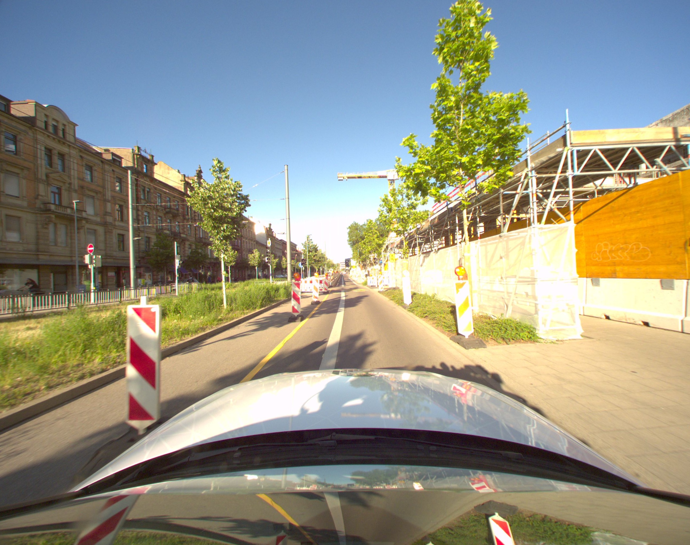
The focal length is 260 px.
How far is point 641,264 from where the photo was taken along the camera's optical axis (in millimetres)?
5615

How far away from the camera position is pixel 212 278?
2242 inches

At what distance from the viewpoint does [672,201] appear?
501 centimetres

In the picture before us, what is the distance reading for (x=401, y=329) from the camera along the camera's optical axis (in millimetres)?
6798

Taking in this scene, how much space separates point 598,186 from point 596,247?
1514 millimetres

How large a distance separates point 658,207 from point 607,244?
4.11 feet

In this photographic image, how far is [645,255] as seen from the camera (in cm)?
551

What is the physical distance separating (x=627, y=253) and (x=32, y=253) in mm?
40867

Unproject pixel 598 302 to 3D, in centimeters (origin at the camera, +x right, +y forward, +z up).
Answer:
(631, 657, -80)

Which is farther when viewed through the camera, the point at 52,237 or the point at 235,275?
the point at 235,275

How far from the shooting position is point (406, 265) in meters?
16.0

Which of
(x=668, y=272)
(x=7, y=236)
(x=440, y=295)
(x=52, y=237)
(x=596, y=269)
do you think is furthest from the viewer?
(x=52, y=237)

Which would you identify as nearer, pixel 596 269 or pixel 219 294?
pixel 596 269

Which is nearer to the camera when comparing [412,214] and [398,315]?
[398,315]

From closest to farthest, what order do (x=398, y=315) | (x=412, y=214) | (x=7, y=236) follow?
(x=398, y=315)
(x=412, y=214)
(x=7, y=236)

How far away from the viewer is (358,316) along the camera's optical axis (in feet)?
29.6

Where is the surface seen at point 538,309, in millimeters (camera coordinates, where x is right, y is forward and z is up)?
(3761, 5148, -755)

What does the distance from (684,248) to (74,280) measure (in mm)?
43190

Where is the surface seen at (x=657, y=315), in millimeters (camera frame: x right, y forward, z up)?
(6253, 5245, -887)

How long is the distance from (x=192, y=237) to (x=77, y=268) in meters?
28.7

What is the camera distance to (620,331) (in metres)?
5.13

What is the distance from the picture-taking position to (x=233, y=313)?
9330 mm

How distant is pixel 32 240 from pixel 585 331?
132 ft
